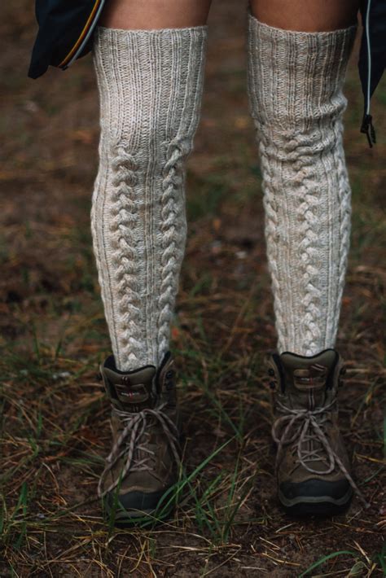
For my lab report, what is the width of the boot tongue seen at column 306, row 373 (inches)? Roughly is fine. Roughly 3 in.
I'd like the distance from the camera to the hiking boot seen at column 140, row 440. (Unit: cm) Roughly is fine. Roughly 165 cm.
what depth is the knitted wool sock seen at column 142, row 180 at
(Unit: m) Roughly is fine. Roughly 1.55 m from the viewpoint.
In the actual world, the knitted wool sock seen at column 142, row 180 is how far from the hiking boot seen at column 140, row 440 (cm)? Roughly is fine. Roughly 35 cm in a straight line.
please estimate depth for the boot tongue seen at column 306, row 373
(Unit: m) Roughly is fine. 1.64 m, roughly.
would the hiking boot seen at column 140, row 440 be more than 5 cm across Yes.
